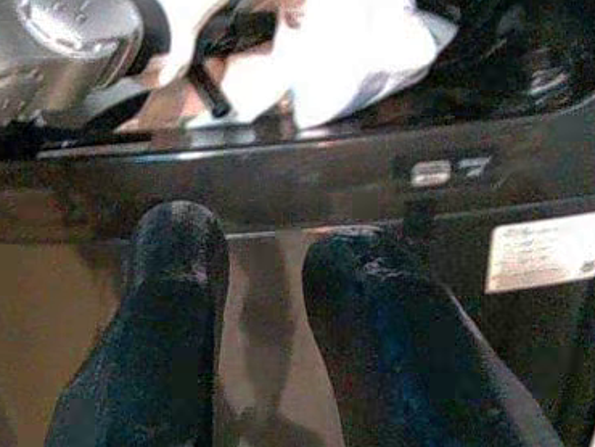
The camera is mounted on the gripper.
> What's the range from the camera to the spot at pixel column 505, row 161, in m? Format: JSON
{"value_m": 0.342}
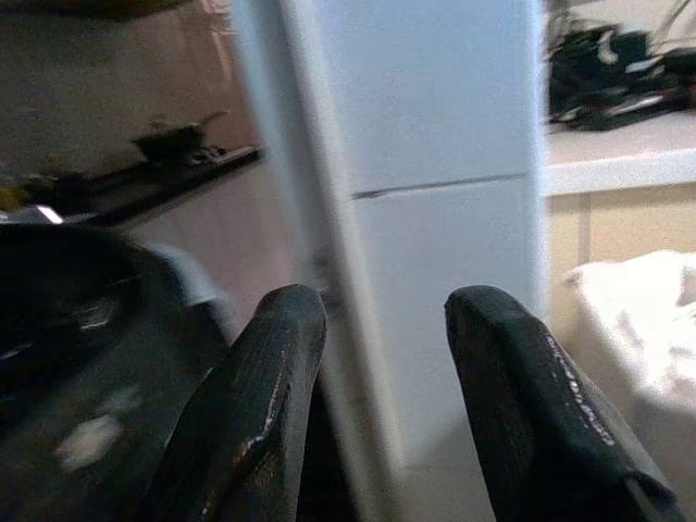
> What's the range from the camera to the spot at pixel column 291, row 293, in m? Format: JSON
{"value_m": 0.094}
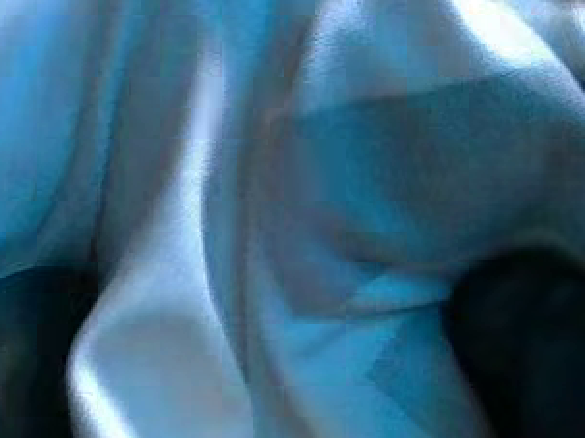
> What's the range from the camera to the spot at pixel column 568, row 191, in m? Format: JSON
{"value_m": 0.082}
